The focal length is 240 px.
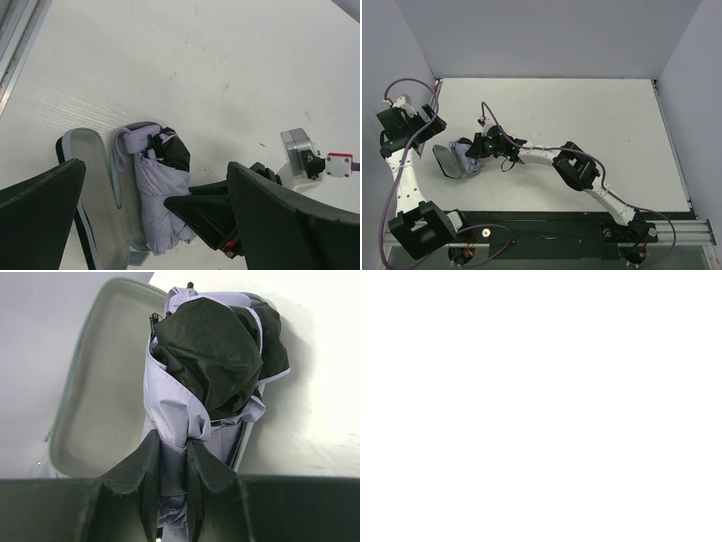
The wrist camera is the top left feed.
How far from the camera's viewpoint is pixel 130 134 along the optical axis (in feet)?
1.049

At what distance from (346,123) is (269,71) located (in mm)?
230

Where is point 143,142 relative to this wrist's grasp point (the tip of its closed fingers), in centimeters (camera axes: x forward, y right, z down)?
(17.0, -3.2, -0.9)

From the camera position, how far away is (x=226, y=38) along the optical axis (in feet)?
1.397

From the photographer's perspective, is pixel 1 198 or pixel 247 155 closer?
pixel 1 198

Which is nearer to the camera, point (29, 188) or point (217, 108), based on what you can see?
point (29, 188)

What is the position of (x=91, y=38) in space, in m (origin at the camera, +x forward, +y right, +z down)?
(0.331, -0.123, -0.135)

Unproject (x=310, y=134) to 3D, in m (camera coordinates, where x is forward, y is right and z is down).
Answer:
(0.500, 0.259, 0.000)

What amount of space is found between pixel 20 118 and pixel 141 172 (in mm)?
167

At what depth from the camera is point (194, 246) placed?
383 mm

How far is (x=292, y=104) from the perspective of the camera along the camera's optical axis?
483 mm

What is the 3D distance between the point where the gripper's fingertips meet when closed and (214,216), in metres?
0.171

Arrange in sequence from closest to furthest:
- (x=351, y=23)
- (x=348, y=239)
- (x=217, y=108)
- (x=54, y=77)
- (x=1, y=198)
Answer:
(x=348, y=239) < (x=1, y=198) < (x=54, y=77) < (x=217, y=108) < (x=351, y=23)

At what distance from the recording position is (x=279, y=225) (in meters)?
0.083

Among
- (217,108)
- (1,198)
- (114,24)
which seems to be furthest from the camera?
(217,108)

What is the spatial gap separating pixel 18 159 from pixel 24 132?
1.30 inches

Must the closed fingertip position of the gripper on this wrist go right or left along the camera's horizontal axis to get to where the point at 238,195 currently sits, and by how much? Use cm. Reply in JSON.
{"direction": "right", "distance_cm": 4.6}

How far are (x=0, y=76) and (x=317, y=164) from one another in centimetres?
37.5

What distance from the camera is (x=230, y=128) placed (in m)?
0.421

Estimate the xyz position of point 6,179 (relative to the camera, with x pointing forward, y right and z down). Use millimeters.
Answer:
(281, -213, 54)

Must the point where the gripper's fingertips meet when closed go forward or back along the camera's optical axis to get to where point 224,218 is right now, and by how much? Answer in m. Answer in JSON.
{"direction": "forward", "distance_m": 0.137}

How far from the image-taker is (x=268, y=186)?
0.102m

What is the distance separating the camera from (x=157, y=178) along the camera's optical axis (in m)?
0.302

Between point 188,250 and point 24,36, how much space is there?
1.257ft

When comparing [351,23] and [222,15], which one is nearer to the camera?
[222,15]

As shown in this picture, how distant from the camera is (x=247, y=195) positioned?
11.5 cm

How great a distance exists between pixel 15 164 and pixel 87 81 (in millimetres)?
141
